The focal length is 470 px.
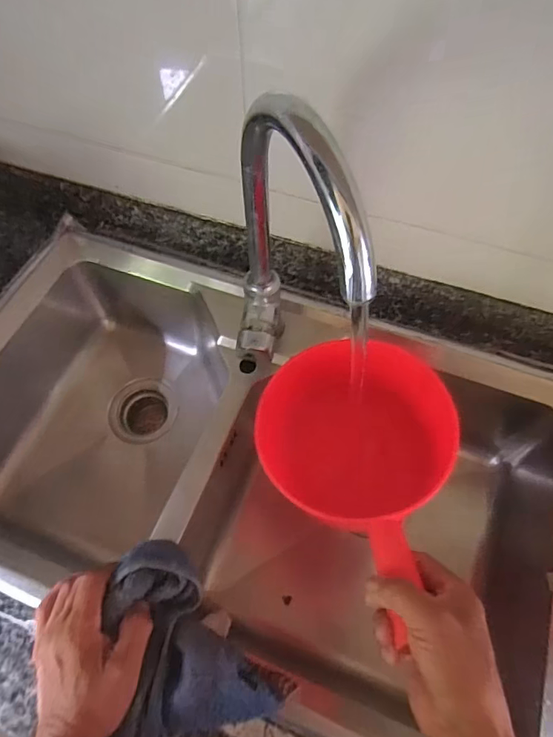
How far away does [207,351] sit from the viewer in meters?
0.733

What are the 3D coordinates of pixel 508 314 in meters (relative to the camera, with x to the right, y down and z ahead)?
(0.277, -0.065, 0.565)

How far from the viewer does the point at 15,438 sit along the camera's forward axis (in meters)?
0.681

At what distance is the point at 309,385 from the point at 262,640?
31.4 cm

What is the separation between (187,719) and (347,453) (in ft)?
0.951

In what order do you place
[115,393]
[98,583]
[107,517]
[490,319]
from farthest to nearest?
[115,393] → [107,517] → [490,319] → [98,583]

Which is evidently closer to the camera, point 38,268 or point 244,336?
point 244,336

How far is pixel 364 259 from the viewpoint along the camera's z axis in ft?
0.950

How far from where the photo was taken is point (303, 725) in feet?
1.351

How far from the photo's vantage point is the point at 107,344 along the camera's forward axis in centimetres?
79.9

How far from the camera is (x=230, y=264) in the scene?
0.666 meters

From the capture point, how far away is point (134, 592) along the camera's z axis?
419 mm

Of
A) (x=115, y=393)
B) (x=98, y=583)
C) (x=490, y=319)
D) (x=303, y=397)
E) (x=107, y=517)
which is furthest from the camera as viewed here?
(x=115, y=393)

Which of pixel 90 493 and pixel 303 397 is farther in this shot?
pixel 90 493

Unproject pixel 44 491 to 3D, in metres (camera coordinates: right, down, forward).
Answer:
(-0.325, 0.172, 0.662)

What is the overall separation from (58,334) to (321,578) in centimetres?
54.6

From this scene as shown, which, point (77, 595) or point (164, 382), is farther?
point (164, 382)

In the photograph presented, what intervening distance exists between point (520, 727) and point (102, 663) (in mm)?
379

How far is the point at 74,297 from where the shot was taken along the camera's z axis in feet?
2.379

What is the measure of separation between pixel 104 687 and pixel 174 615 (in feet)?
0.241

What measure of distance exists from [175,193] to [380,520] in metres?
0.553

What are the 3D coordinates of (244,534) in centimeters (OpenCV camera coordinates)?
(-4.4, 23.4, 66.5)

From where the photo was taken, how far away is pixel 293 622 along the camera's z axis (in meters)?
0.691
